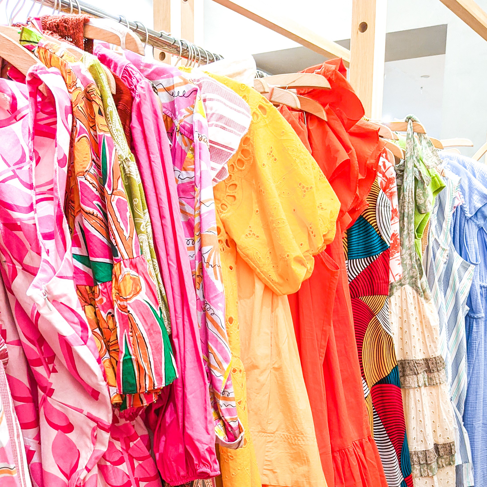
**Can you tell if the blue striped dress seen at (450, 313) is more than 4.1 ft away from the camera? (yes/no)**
Yes.

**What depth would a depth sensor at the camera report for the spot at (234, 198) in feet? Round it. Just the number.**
4

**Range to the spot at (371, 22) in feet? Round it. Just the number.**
7

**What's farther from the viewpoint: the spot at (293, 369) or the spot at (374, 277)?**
spot at (374, 277)

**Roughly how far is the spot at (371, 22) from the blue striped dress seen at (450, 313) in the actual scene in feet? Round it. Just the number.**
3

